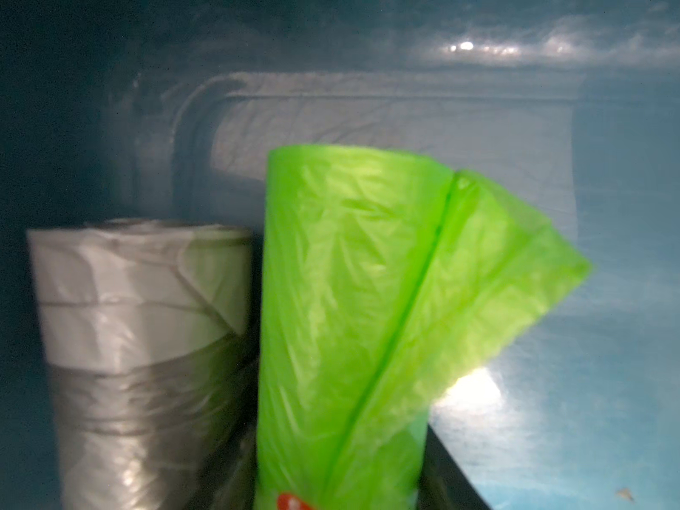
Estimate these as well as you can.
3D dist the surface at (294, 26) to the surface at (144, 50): 4.3 centimeters
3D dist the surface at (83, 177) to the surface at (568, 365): 15.9 centimeters
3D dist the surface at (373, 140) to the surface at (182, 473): 9.4 centimeters
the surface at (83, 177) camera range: 7.8 centimeters
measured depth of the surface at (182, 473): 6.3 centimeters
